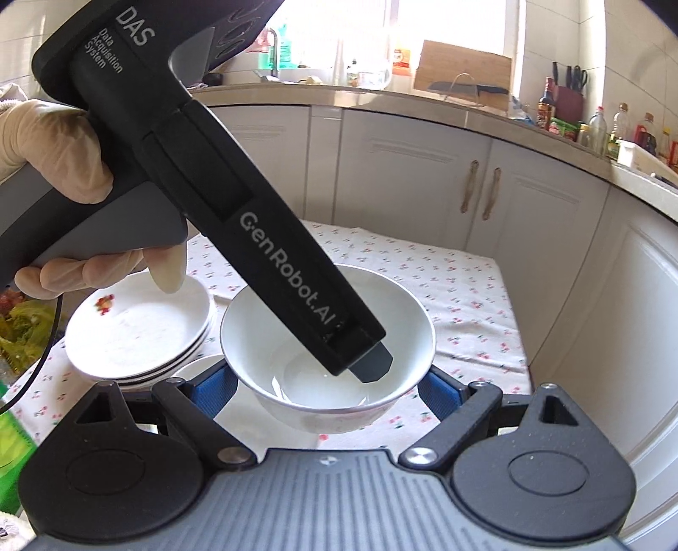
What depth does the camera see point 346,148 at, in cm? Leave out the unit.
72.6
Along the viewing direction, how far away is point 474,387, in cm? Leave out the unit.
9.1
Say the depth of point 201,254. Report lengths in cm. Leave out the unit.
51.5
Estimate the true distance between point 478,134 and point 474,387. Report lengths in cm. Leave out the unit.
71.0
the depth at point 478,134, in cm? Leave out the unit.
60.4
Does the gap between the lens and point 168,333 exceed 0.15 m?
yes
